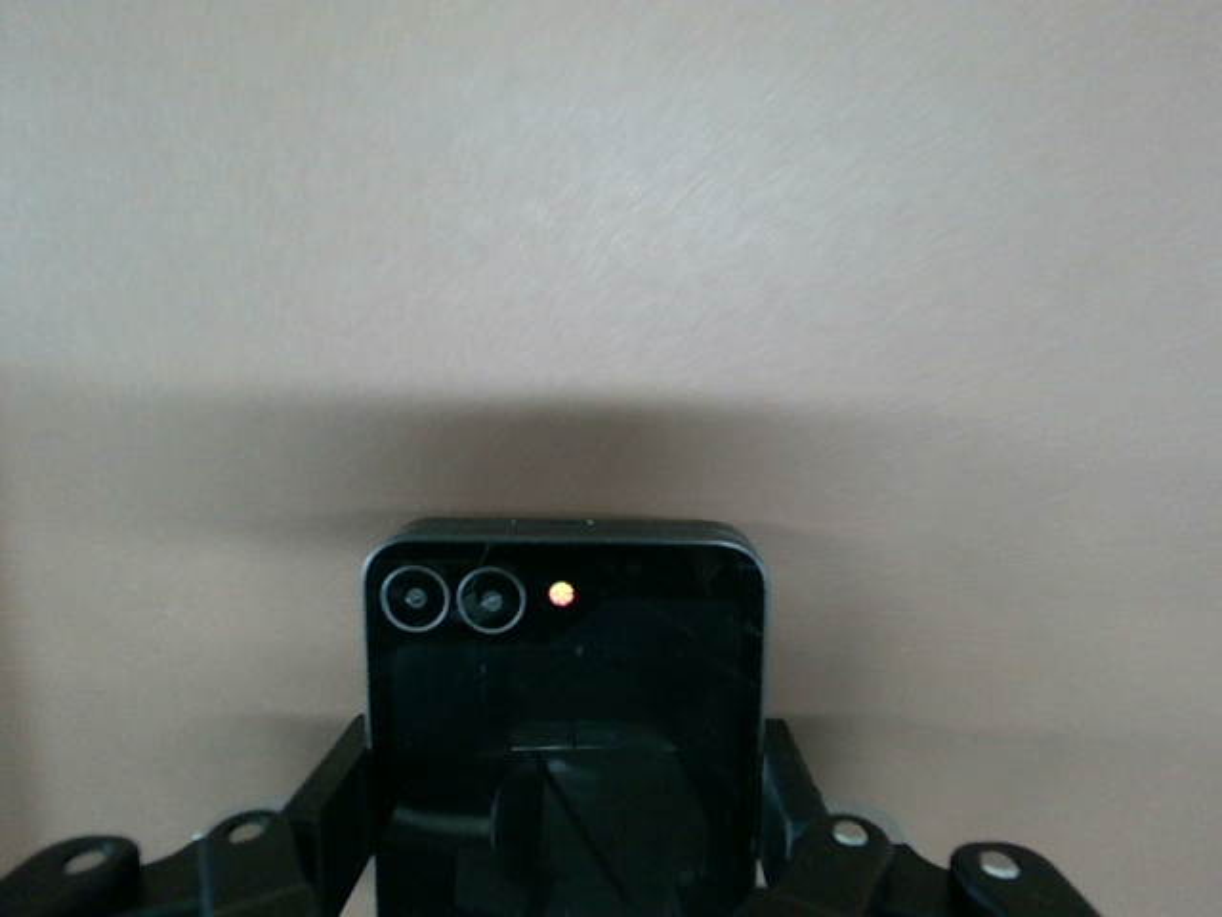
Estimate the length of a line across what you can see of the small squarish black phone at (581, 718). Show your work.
Real size ≈ 7.0 cm
Opposite edges: (369, 718), (760, 718)
Apparent size = 760 − 369 = 391 px
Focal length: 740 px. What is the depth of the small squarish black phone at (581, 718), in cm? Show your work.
Distance from the camera = focal length × real size / apparent size = 740 × 7.0 / 391 = 13.2 cm
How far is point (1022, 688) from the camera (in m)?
0.159
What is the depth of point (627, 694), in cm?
13.0
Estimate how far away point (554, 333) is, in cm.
14.4
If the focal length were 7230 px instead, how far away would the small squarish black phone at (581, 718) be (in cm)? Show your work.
Distance from the camera = focal length × real size / apparent size = 7230 × 7.0 / 391 = 129.4 cm
